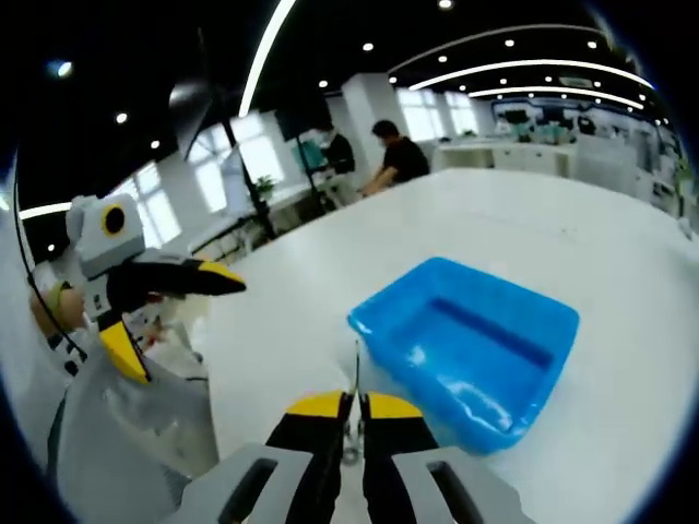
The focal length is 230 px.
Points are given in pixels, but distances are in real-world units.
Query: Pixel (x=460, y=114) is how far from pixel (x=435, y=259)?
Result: 619 cm
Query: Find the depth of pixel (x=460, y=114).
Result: 416 cm
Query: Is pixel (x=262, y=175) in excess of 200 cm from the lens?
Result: yes
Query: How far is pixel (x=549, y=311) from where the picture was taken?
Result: 13 cm
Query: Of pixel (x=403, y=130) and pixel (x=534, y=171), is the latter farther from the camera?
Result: no
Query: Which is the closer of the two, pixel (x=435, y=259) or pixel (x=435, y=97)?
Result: pixel (x=435, y=259)
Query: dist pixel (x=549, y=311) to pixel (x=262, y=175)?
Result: 408 cm
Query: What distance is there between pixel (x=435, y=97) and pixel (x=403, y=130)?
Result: 210 cm
